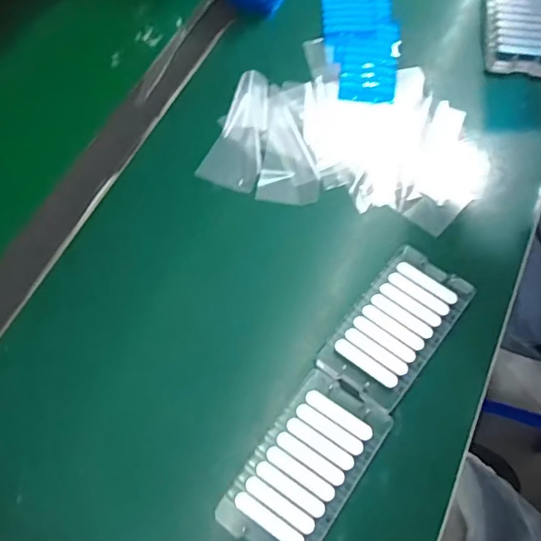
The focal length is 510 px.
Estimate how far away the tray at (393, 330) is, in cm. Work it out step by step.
Opposite edges: (438, 267), (352, 388)
Real size ≈ 11.2 cm
Apparent size = √((438 − 352)² + (388 − 267)²) = 148 px
Distance from the camera = focal length × real size ÷ apparent size = 510 × 11.2 ÷ 148 = 38.6 cm
